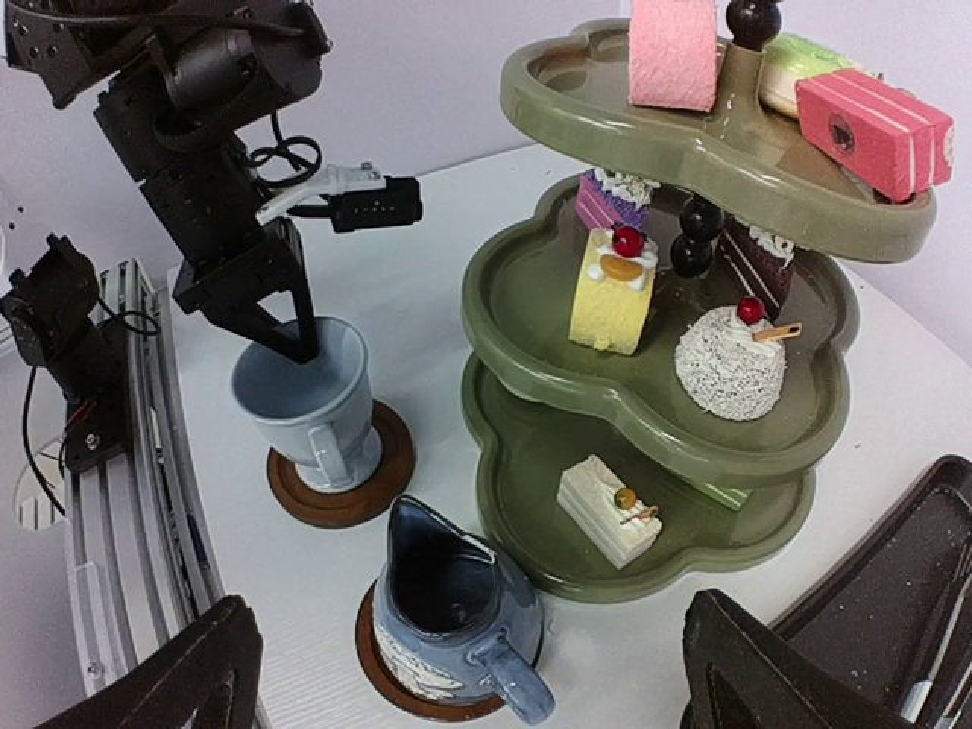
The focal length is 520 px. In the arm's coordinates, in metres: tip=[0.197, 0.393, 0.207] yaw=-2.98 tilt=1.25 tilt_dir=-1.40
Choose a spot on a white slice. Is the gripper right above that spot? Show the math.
White slice: at (606, 514)
Going straight down, the gripper lands at: (492, 728)
Gap right in the image ≈ 0.072 m
Gap up in the image ≈ 0.116 m
Image right, in the arm's axes = (cos(yaw), sin(yaw)) = (cos(-2.98), sin(-2.98)) = (-0.987, -0.161)
Image up, in the arm's axes = (-sin(yaw), cos(yaw)) = (0.161, -0.987)
Move = gap right × image right + gap up × image up = 0.072 × (-0.987, -0.161) + 0.116 × (0.161, -0.987) = (-0.052, -0.126) m
Target = tip + move = (0.197, 0.393) + (-0.052, -0.126) = (0.145, 0.267) m
Distance to move = √((-0.052)² + (-0.126)²) = 0.136 m
Lined up (within 0.02 m)? 0.136 ≥ 0.02, so no
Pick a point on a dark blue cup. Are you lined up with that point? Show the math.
Dark blue cup: at (448, 609)
Going straight down, the gripper lands at: (492, 728)
Gap right in the image ≈ -0.024 m
Gap up in the image ≈ 0.073 m
Image right, in the arm's axes = (cos(yaw), sin(yaw)) = (cos(-2.98), sin(-2.98)) = (-0.987, -0.161)
Image up, in the arm's axes = (-sin(yaw), cos(yaw)) = (0.161, -0.987)
Move = gap right × image right + gap up × image up = -0.024 × (-0.987, -0.161) + 0.073 × (0.161, -0.987) = (0.035, -0.068) m
Target = tip + move = (0.197, 0.393) + (0.035, -0.068) = (0.232, 0.325) m
Distance to move = √(0.035² + (-0.068)²) = 0.076 m
Lined up (within 0.02 m)? 0.076 ≥ 0.02, so no
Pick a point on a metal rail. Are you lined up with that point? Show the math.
Metal rail: at (135, 457)
Going straight down, the gripper lands at: (492, 728)
Gap right in the image ≈ -0.288 m
Gap up in the image ≈ 0.182 m
Image right, in the arm's axes = (cos(yaw), sin(yaw)) = (cos(-2.98), sin(-2.98)) = (-0.987, -0.161)
Image up, in the arm's axes = (-sin(yaw), cos(yaw)) = (0.161, -0.987)
Move = gap right × image right + gap up × image up = -0.288 × (-0.987, -0.161) + 0.182 × (0.161, -0.987) = (0.314, -0.133) m
Target = tip + move = (0.197, 0.393) + (0.314, -0.133) = (0.511, 0.260) m
Distance to move = √(0.314² + (-0.133)²) = 0.341 m
Lined up (within 0.02 m)? 0.341 ≥ 0.02, so no
